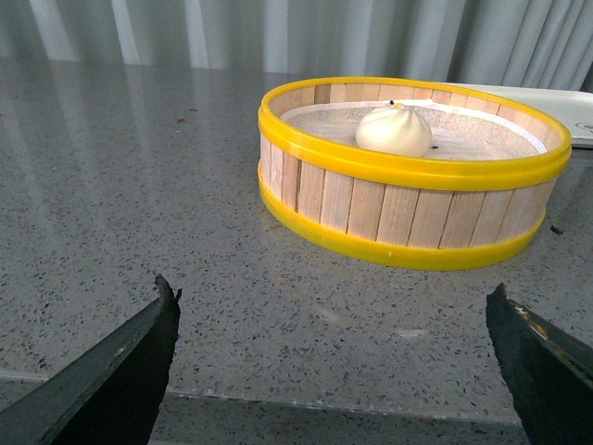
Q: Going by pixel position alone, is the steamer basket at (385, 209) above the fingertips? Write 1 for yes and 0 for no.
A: 1
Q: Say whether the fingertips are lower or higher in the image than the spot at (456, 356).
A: higher
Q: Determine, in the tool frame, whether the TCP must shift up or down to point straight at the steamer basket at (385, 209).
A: down
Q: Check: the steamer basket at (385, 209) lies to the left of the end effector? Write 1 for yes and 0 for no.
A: 0
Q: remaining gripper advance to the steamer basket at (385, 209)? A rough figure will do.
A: 4 inches
